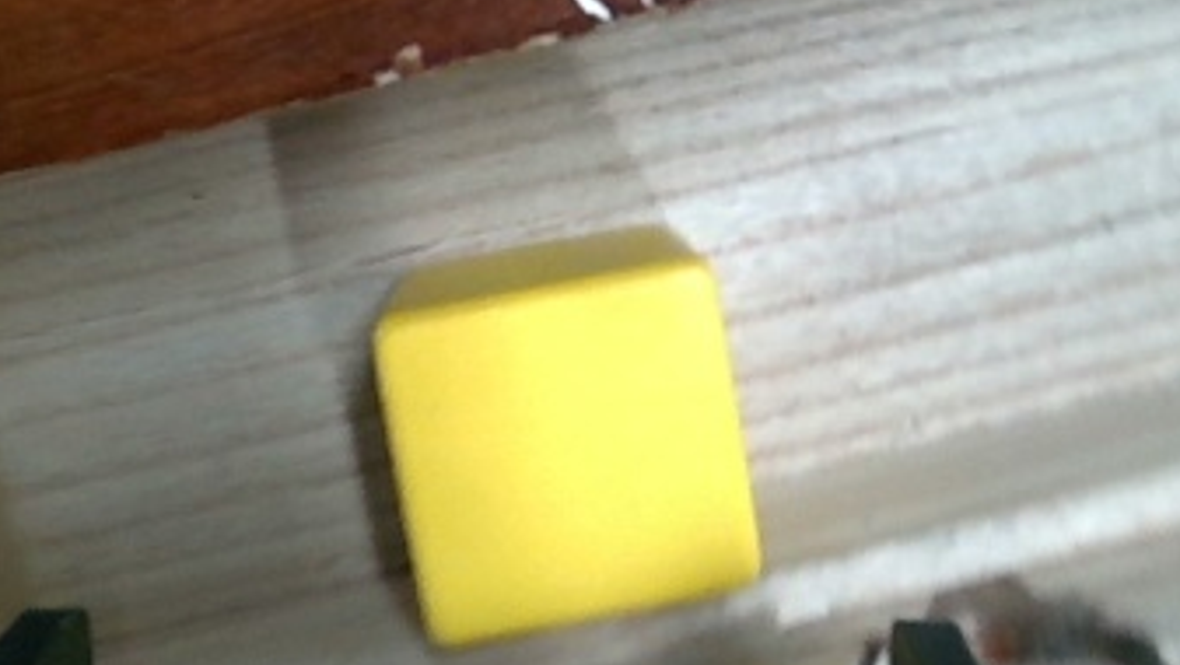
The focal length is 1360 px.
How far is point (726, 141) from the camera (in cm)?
24.6
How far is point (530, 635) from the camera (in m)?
0.204
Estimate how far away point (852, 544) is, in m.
0.220
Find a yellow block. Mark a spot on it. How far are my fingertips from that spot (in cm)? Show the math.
Where the fingertips would meet: pixel (504, 652), depth ≈ 16.4 cm
Yellow block: pixel (558, 379), depth ≈ 19.7 cm
Forward = object depth − fingertip depth = 19.7 − 16.4 = 3.3 cm
Right of the fingertips ≈ 0.6 cm
Down from the fingertips ≈ -2.8 cm
Distance = √(forward² + right² + down²) = √(3.3² + 0.6² + (-2.8)²) = 4.4 cm
